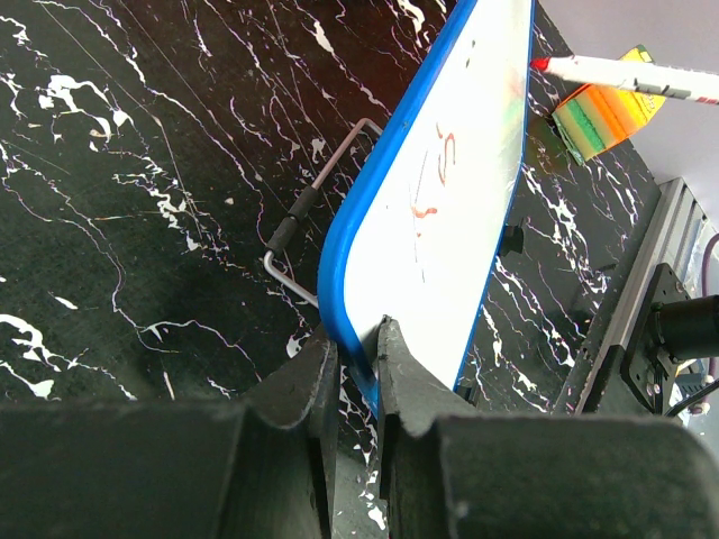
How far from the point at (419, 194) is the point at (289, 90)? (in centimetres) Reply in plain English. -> Measured point to point, the point at (289, 90) and the point at (419, 194) are 20.2 centimeters apart.
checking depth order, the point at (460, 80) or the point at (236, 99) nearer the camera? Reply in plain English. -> For the point at (460, 80) versus the point at (236, 99), closer to the camera is the point at (460, 80).
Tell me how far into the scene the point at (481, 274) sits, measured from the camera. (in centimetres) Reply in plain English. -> The point at (481, 274) lies at roughly 31.3 centimeters from the camera.
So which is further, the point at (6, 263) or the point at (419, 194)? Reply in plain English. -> Between the point at (6, 263) and the point at (419, 194), the object deeper in the scene is the point at (6, 263).
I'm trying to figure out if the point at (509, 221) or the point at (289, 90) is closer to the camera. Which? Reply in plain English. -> Between the point at (509, 221) and the point at (289, 90), the one more in the foreground is the point at (289, 90).
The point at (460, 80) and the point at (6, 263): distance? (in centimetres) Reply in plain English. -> The distance from the point at (460, 80) to the point at (6, 263) is 21.5 centimeters.
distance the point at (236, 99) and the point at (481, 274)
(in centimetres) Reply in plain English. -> The estimated distance from the point at (481, 274) to the point at (236, 99) is 20.5 centimeters.
